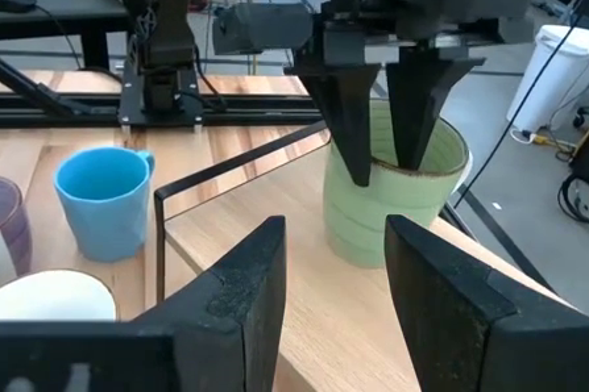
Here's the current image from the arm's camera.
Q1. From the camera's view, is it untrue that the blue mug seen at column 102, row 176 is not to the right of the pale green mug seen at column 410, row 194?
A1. no

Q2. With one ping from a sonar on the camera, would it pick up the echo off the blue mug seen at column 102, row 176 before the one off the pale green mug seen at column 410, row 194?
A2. no

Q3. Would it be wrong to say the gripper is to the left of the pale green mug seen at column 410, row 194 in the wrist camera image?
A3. no

